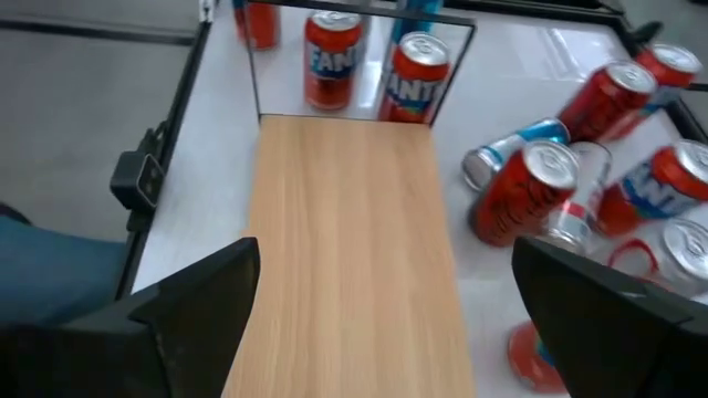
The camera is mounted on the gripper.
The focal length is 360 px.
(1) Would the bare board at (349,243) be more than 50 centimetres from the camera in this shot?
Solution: no
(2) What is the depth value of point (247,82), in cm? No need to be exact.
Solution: Its depth is about 50 centimetres.
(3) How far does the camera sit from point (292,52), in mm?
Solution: The depth is 540 millimetres.
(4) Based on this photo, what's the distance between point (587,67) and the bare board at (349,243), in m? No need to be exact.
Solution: About 0.55 metres, straight-line.
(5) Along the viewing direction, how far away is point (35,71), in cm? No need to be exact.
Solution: Estimated at 159 centimetres.
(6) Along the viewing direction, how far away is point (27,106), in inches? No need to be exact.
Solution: Depth: 59 inches.
